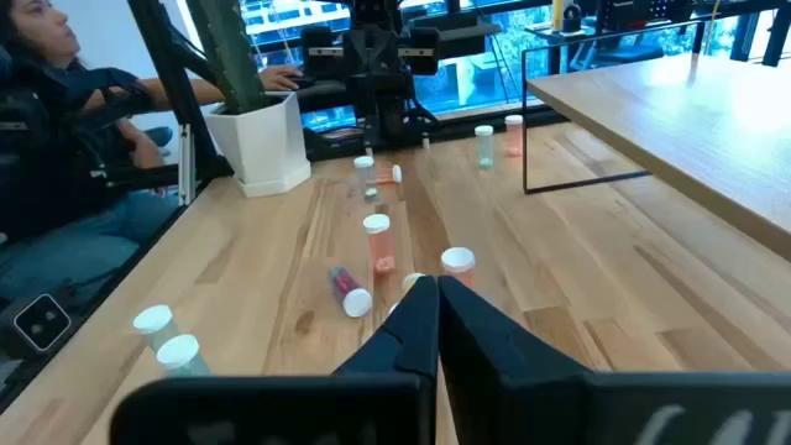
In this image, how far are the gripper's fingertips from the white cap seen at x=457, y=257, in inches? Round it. 9 inches
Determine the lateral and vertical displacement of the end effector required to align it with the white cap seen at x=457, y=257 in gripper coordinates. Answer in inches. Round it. right: 1 inch, down: 3 inches
